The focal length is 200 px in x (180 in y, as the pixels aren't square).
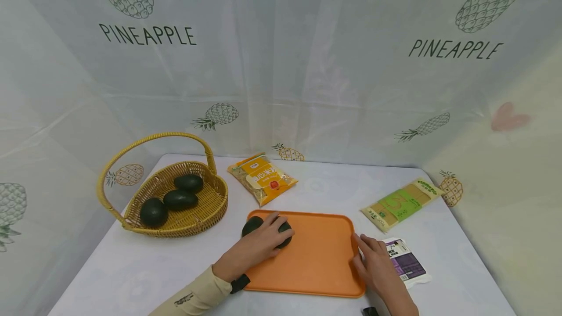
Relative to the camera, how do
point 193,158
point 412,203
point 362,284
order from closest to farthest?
point 362,284
point 412,203
point 193,158

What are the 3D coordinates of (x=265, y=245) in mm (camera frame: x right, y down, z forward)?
(-31, 196, 402)

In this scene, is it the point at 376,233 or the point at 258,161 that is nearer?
the point at 376,233

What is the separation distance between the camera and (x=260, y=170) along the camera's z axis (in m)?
0.665

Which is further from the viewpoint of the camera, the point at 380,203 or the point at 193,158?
the point at 193,158

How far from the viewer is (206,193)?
63.9 cm

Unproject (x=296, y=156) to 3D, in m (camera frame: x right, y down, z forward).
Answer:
(0.060, -0.005, 0.755)

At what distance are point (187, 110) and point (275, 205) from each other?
0.400m

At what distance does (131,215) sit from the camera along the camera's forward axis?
51.1 cm

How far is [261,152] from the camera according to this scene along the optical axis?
75.6 centimetres

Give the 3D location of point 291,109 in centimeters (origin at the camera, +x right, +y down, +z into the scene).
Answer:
(3.0, -15.1, 55.7)

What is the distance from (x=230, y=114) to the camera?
58.8 centimetres

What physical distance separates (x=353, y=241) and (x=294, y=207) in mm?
185

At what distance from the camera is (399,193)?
64.0 centimetres

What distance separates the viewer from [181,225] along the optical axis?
553 millimetres

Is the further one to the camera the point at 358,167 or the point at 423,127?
the point at 358,167

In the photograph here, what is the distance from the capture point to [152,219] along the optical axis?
0.523m

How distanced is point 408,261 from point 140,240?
2.250 ft

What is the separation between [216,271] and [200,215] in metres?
0.244

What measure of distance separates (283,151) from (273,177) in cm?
13.5

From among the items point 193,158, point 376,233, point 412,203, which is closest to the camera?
point 376,233

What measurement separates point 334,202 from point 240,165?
347mm

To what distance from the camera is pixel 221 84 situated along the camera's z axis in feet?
1.643
